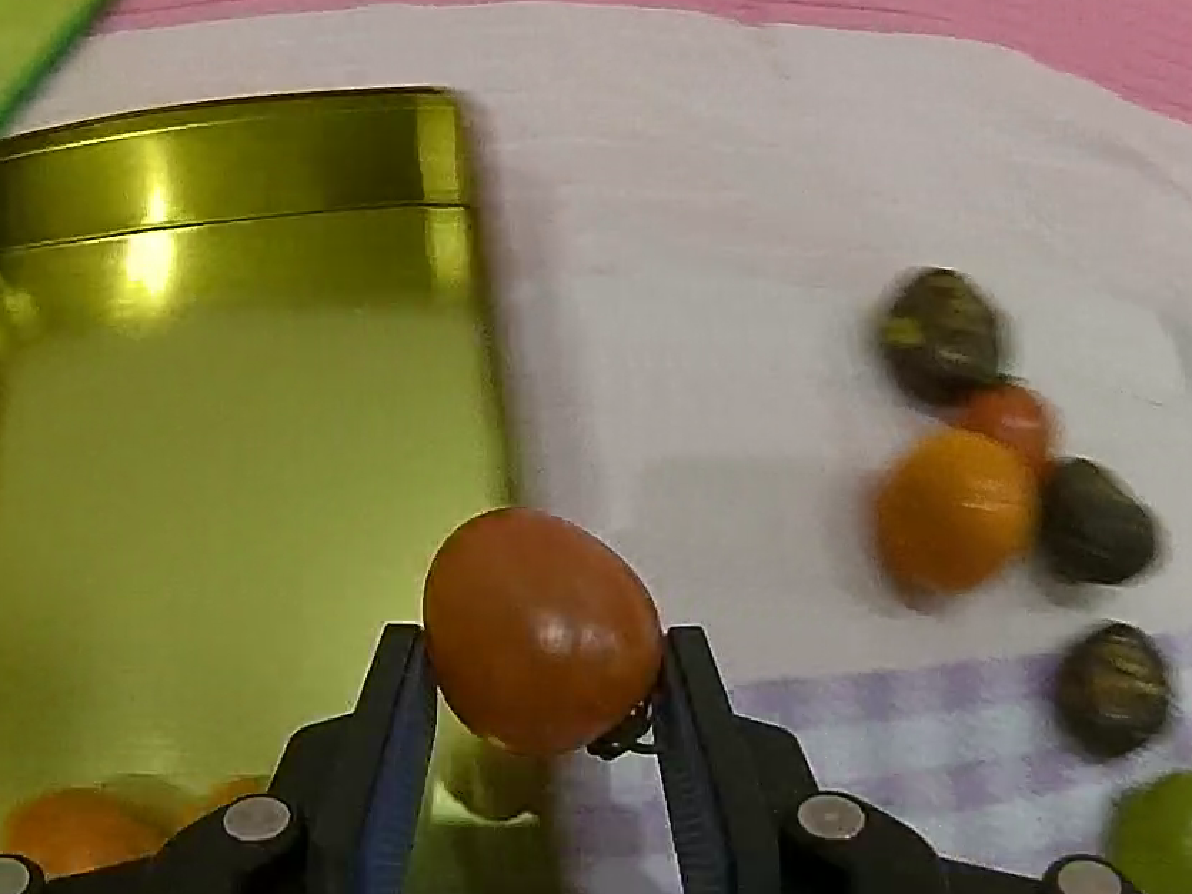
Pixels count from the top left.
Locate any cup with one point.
I don't see the cup anywhere in the frame.

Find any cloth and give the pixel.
(695, 257)

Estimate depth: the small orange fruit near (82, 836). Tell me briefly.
Close to 5.7 inches.

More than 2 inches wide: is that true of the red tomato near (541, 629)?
No.

